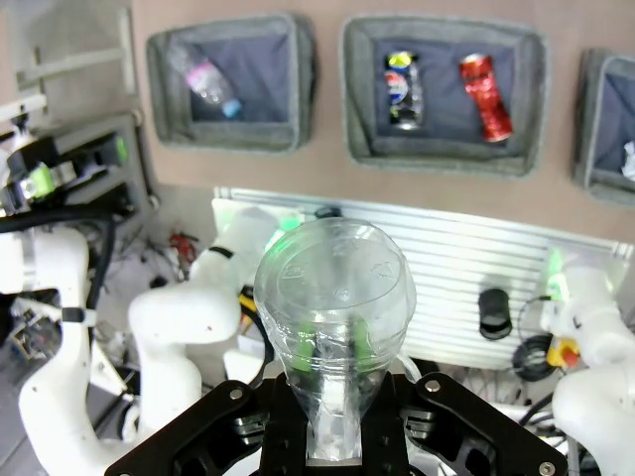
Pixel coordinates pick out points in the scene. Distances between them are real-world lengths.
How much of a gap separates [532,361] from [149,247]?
2189 mm

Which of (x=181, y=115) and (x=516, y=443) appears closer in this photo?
(x=516, y=443)

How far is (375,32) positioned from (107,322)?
3448 millimetres

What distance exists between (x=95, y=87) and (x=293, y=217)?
5.573ft

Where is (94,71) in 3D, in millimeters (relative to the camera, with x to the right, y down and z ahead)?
(-1260, -996, 1641)

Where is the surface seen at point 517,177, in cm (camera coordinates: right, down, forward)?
(28.8, -9.8, 45.6)

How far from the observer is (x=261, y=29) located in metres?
0.521

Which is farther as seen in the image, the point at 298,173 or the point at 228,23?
the point at 298,173

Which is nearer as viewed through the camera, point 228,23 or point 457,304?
point 228,23

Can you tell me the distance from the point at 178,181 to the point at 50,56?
2001 millimetres

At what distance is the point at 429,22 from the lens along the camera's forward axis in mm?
433

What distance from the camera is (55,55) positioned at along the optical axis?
5.388 ft

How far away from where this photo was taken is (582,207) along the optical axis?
19.77 inches

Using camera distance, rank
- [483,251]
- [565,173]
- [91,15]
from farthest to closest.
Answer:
1. [91,15]
2. [483,251]
3. [565,173]

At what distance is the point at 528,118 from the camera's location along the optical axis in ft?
1.492

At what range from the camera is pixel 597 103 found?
1.152 ft

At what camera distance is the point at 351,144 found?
1.696ft

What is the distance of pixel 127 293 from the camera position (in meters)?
2.614

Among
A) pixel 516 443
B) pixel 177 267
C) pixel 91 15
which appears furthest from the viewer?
pixel 177 267

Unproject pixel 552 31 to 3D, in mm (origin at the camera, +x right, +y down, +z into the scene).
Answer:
(353, -319, 387)

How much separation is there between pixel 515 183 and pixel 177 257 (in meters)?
2.025

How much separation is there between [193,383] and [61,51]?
223.6cm

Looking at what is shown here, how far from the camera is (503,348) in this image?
87.2 centimetres
